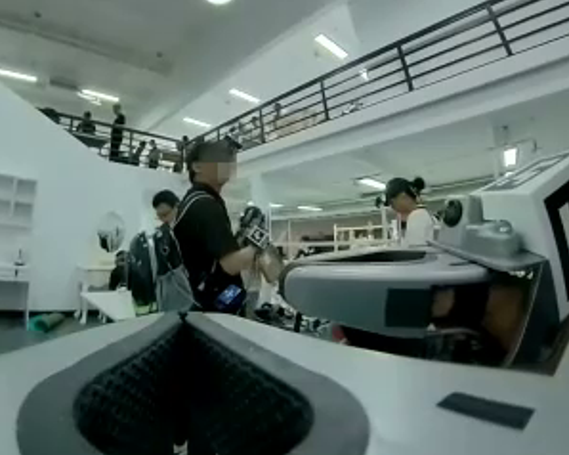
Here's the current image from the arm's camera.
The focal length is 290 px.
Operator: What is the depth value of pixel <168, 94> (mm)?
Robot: About 8393mm
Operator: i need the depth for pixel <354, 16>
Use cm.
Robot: About 494.6cm
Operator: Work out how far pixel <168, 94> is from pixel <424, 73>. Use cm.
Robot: About 762.4cm
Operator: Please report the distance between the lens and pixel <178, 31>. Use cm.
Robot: About 581.6cm
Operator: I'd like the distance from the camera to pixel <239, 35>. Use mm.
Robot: About 6206mm
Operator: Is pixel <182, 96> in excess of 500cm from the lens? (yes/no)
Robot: Yes
